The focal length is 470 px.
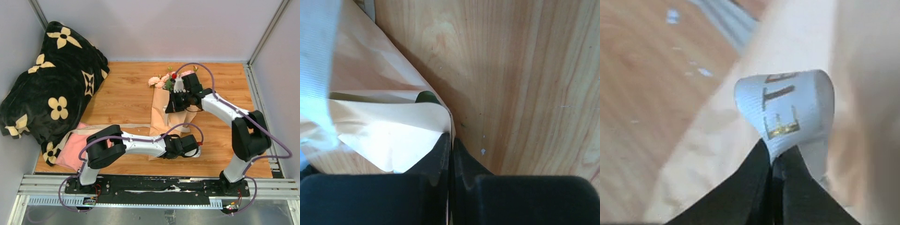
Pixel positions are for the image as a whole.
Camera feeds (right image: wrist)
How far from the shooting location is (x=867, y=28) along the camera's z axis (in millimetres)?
224

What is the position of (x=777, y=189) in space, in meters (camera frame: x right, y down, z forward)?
(0.006, 0.016, 0.101)

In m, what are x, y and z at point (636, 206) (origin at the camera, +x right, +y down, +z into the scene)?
(-0.083, 0.070, 0.365)

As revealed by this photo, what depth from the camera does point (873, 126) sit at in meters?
0.234

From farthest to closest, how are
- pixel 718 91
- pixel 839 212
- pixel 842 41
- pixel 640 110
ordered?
pixel 640 110, pixel 718 91, pixel 842 41, pixel 839 212

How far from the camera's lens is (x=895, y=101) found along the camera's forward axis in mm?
224

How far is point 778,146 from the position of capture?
0.127m

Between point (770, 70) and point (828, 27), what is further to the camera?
point (770, 70)

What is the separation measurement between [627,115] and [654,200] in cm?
6.4

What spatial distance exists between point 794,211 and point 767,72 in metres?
0.181

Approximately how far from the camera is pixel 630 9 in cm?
31.9

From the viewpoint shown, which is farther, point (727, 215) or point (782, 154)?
point (782, 154)

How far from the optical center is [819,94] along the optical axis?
134 mm

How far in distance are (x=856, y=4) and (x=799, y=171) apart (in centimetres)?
13.9

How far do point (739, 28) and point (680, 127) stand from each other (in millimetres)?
84

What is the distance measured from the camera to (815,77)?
13.6 cm

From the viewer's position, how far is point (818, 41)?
240mm
